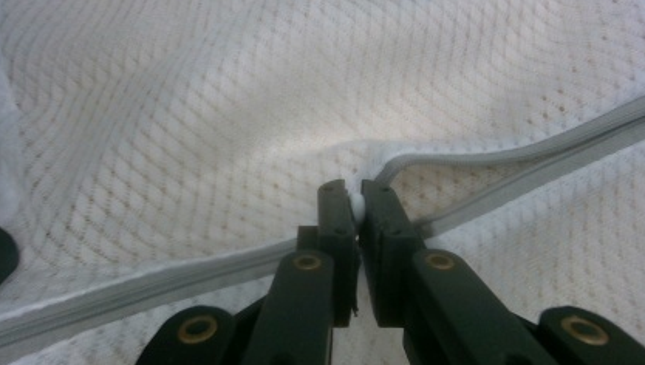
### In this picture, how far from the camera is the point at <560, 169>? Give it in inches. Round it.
4 in

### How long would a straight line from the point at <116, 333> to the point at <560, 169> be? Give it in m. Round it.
0.15 m

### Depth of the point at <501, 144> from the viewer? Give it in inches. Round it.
4 in

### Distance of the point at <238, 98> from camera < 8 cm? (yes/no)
no

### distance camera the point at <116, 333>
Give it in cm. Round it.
10 cm

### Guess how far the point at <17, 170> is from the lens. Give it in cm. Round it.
13 cm

